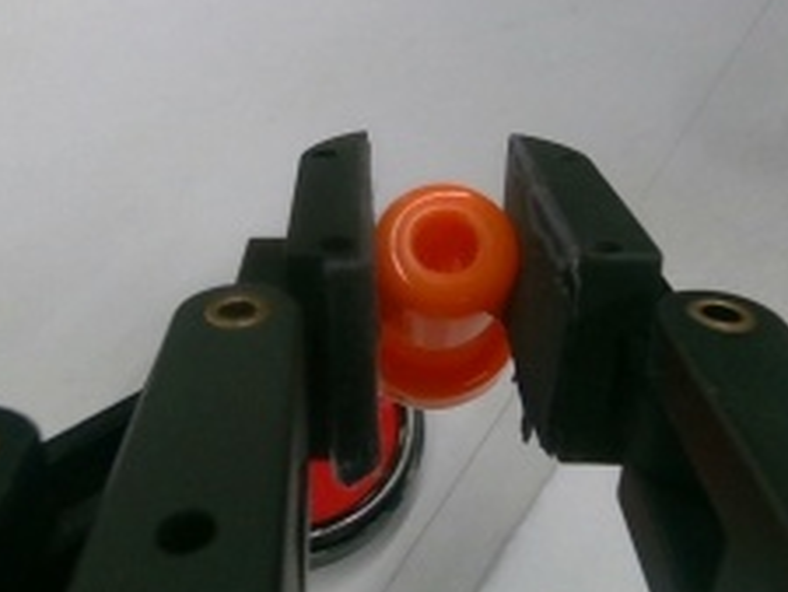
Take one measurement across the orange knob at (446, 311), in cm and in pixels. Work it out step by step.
True size ≈ 3.0 cm
Edges: (446, 187), (446, 404)
Size in pixels = 404 - 187 = 217 px
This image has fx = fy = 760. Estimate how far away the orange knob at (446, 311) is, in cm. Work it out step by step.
Distance from the camera = focal length · true size / size in pixels = 760 · 3.0 / 217 = 10.5 cm
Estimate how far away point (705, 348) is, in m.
0.070
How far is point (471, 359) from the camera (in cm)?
10.3
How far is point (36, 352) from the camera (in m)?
0.194
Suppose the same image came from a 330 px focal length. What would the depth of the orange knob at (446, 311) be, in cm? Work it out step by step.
Distance from the camera = focal length · true size / size in pixels = 330 · 3.0 / 217 = 4.6 cm
